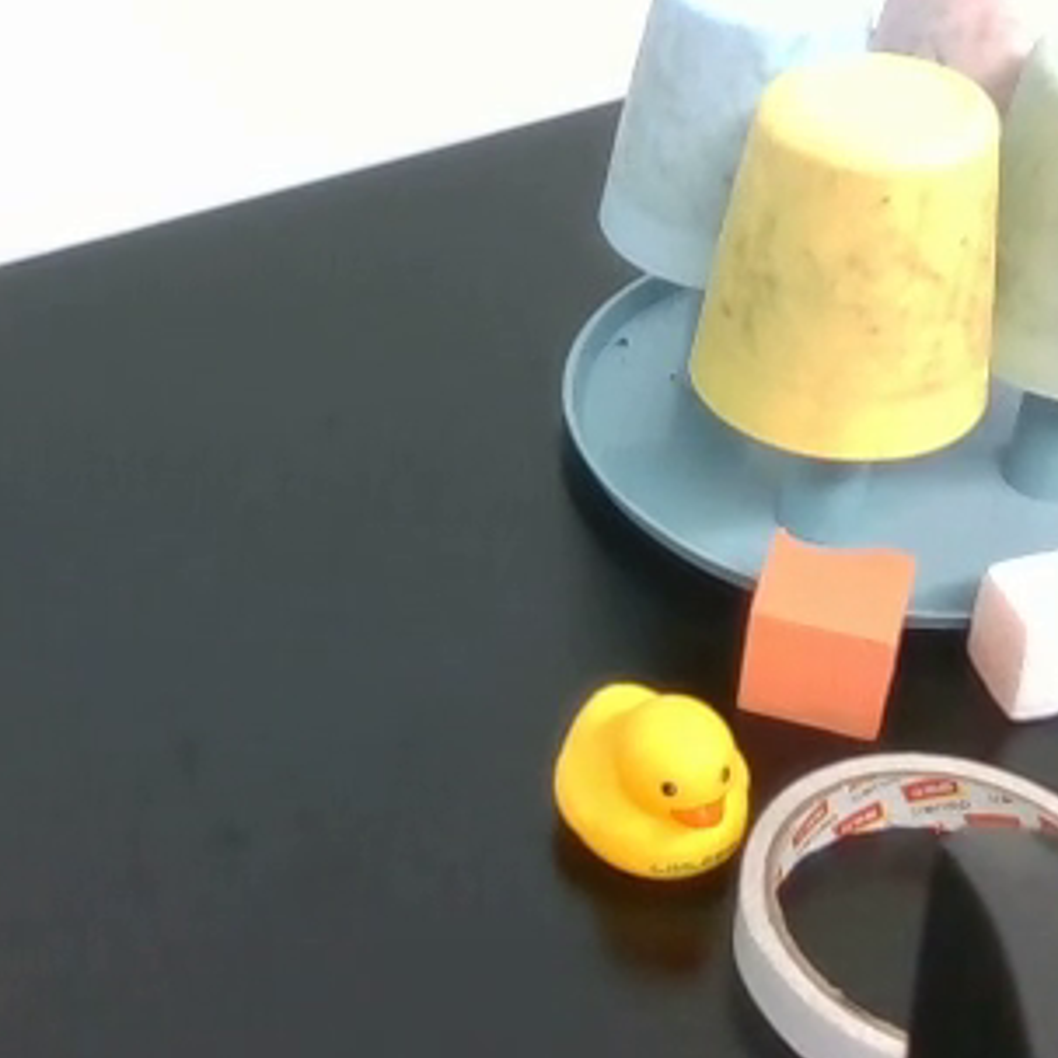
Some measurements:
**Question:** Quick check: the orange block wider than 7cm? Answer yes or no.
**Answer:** no

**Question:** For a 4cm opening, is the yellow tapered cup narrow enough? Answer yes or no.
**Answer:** no

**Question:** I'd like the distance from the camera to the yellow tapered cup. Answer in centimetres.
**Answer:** 56.1cm

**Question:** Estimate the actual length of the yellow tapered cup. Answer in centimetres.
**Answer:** 10.7cm

